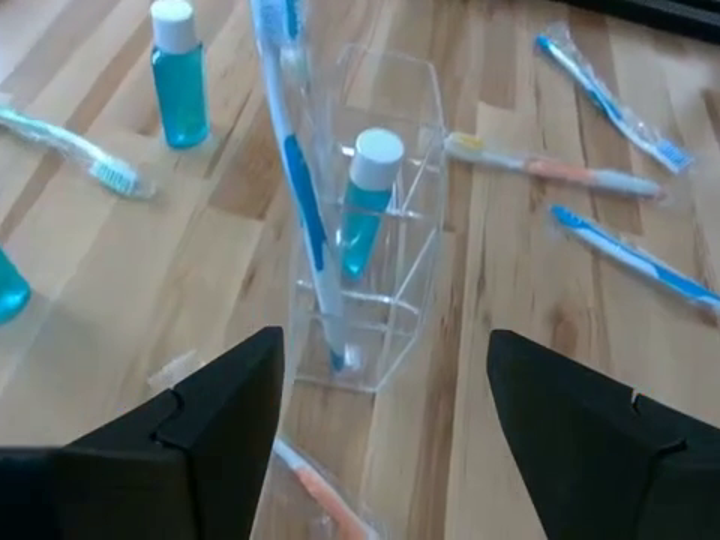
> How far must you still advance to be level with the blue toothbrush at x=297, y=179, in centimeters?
~10.8 centimeters.
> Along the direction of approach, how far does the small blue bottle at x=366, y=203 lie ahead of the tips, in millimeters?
~140 millimeters.
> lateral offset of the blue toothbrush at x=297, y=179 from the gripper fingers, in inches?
Left: 1.2 inches.
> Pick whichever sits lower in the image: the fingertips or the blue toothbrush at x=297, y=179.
The fingertips.
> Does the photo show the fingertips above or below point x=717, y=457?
Above.
